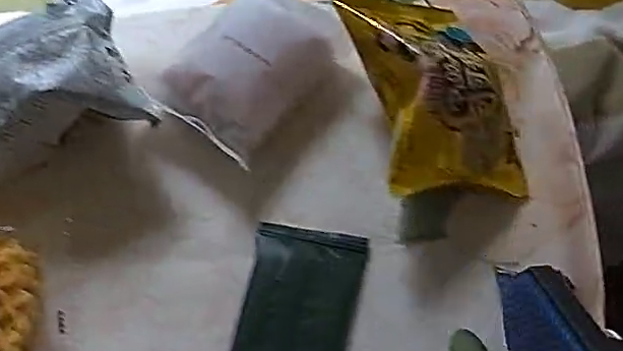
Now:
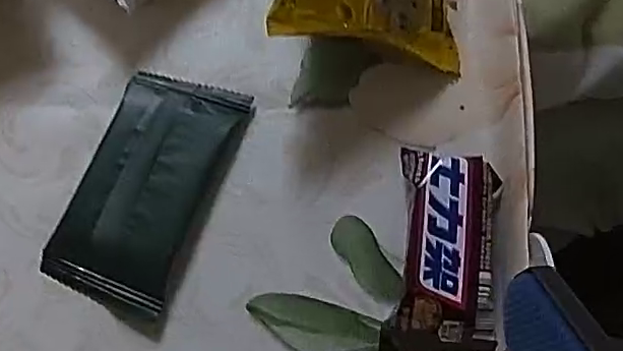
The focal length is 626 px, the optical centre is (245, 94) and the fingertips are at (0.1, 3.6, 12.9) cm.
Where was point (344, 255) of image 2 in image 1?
out of view
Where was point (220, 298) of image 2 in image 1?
out of view
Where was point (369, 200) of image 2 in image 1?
[474, 314]
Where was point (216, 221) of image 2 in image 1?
[356, 348]
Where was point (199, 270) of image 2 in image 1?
out of view
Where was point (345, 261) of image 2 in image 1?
out of view
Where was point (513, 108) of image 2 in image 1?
[580, 226]
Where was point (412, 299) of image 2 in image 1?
out of view
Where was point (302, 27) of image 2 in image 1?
[415, 185]
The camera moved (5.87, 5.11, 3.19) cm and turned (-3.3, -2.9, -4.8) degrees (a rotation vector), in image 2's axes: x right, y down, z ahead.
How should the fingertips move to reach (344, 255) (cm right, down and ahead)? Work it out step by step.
In image 1: out of view, so can't triangulate
Depth by eye ≈ 19.9 cm
Right of the camera ≈ 3.2 cm
Down from the camera ≈ 5.3 cm
From the fingertips = (right, down, depth) − fingertips = (3.2, 5.3, 19.9) − (0.1, 3.6, 12.9) = (3.1, 1.7, 7.0) cm
Between the fingers? no
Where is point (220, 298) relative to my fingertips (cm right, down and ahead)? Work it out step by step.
In image 1: out of view, so can't triangulate
Depth by eye ≈ 19.5 cm
Right of the camera ≈ -0.8 cm
Down from the camera ≈ 6.6 cm
From the fingertips = (right, down, depth) − fingertips = (-0.8, 6.6, 19.5) − (0.1, 3.6, 12.9) = (-0.9, 3.0, 6.6) cm
Between the fingers? no
